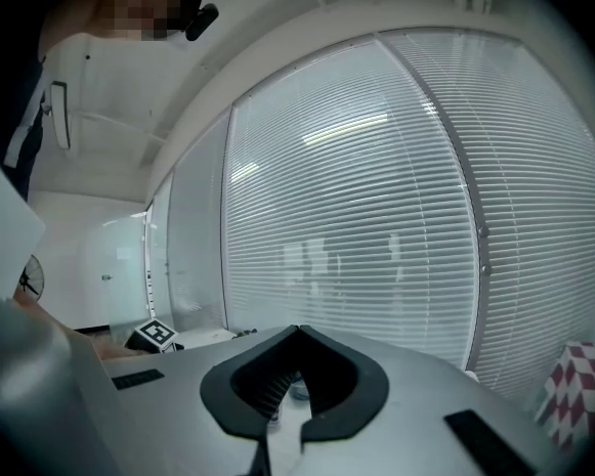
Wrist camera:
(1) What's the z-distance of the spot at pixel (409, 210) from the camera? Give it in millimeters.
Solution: About 394 millimeters from the camera.
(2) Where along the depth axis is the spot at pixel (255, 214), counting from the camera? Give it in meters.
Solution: Roughly 0.673 meters from the viewpoint.
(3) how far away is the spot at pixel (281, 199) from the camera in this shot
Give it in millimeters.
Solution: 611 millimeters, roughly.
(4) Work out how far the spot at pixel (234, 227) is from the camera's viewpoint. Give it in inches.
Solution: Somewhere near 29.0 inches.
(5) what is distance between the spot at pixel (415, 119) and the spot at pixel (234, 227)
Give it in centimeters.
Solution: Looks like 87.1 centimeters.
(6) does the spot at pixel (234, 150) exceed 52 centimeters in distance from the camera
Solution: yes
